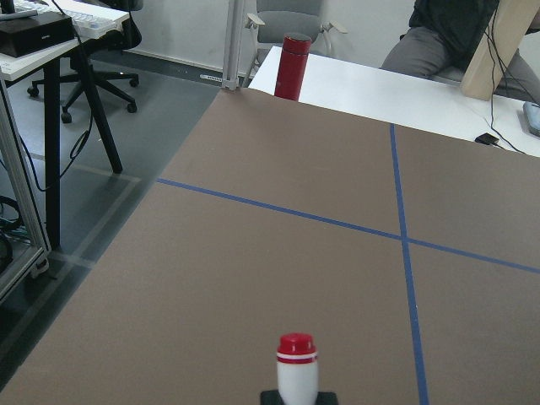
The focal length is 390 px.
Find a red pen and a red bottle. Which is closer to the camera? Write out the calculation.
Red pen: at (297, 367), depth ≈ 15.1 cm
Red bottle: at (295, 65), depth ≈ 91.5 cm
Compare the depths: 15.1 < 91.5
Closer to the camera: red pen
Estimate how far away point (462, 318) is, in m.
0.50
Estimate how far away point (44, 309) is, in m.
1.33
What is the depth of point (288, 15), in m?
2.27
